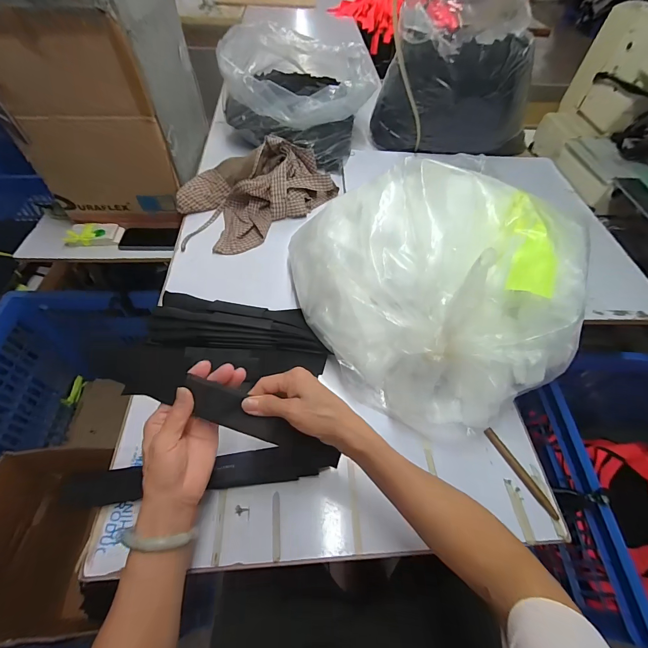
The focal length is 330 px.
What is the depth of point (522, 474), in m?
0.476
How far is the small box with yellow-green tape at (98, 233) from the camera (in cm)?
84.4
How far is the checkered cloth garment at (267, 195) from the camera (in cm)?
79.0
